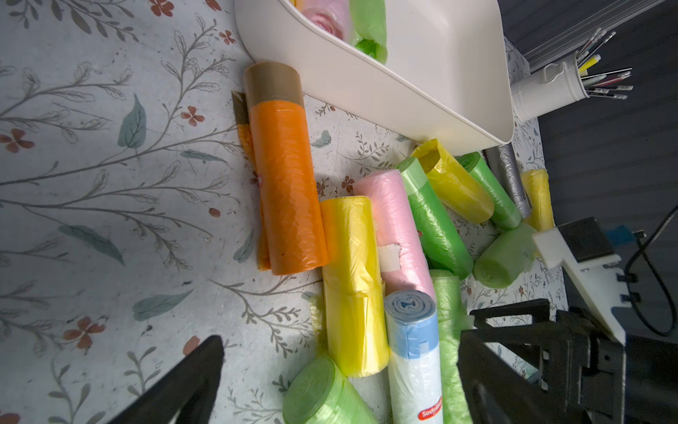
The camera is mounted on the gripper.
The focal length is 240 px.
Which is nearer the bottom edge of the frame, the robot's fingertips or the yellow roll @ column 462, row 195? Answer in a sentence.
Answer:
The robot's fingertips are nearer the bottom of the frame than the yellow roll @ column 462, row 195.
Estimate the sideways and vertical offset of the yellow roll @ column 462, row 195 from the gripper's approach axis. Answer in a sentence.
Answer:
In the gripper frame, pointing the fingers straight at the yellow roll @ column 462, row 195 calls for a shift of 16 cm right and 3 cm down.
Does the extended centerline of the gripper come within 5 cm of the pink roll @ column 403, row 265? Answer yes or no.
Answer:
no
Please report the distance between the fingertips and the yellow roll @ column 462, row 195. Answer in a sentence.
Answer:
The gap from the gripper tips to the yellow roll @ column 462, row 195 is around 26 cm.
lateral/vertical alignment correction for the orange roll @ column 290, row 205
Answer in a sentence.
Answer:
For the TCP to aim directly at the orange roll @ column 290, row 205, the required in-plane correction is 3 cm left and 2 cm up.
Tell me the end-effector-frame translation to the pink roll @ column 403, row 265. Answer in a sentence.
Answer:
In the end effector's own frame, reaching the pink roll @ column 403, row 265 takes a move of 6 cm right, 5 cm down and 11 cm forward.
